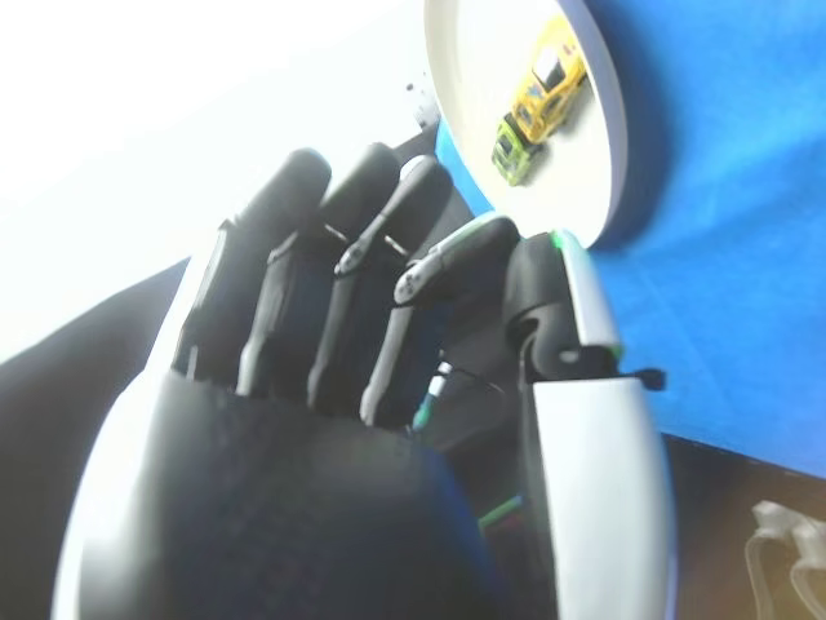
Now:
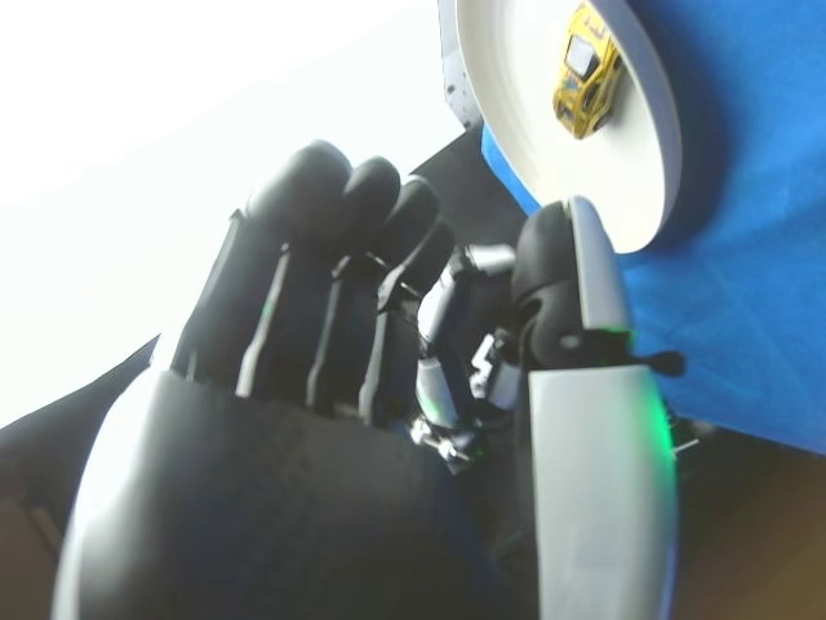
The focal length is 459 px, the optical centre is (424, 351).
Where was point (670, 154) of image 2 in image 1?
[618, 160]
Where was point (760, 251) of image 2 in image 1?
[690, 257]
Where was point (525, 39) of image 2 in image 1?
[490, 43]
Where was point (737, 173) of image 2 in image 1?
[674, 184]
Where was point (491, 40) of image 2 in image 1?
[456, 41]
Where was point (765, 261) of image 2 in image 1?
[694, 267]
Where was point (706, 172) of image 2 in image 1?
[647, 181]
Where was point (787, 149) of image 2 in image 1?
[716, 165]
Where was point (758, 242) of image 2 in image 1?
[688, 248]
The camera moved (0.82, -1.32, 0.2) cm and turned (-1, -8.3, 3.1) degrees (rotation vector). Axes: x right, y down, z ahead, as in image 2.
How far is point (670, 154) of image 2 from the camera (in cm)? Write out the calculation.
Match in image 1: (618, 160)
Lens distortion: too large to triangulate
Depth ≈ 18.8 cm
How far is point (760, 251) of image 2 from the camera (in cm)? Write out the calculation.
Match in image 1: (690, 257)
Lens distortion: too large to triangulate
Depth ≈ 19.6 cm
